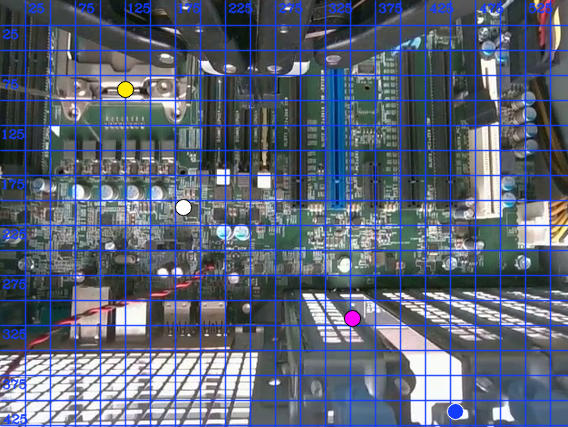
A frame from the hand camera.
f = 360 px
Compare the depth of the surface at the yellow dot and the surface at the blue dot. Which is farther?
The surface at the yellow dot.
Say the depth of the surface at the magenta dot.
129 millimetres.
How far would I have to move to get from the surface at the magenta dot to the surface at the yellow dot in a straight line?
168 millimetres.
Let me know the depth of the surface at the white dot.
196 millimetres.
